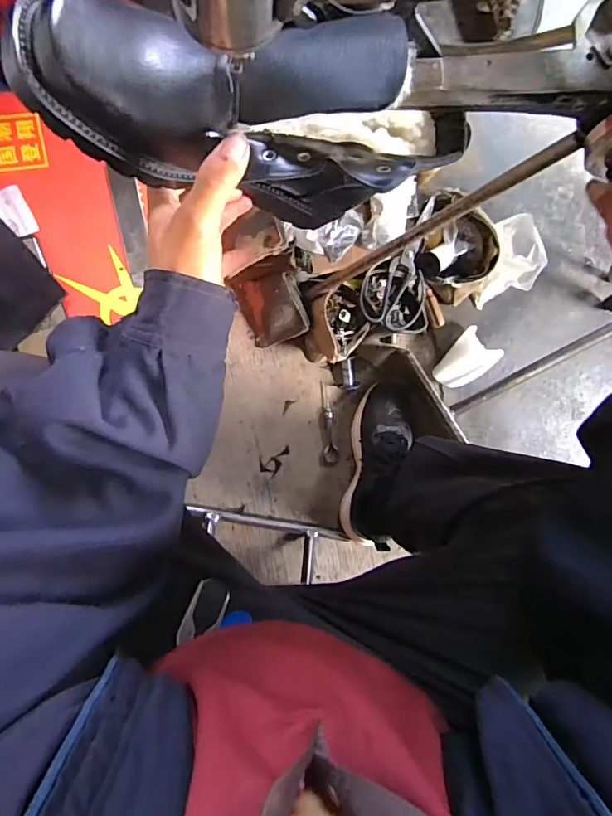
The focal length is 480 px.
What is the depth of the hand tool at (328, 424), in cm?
81.9
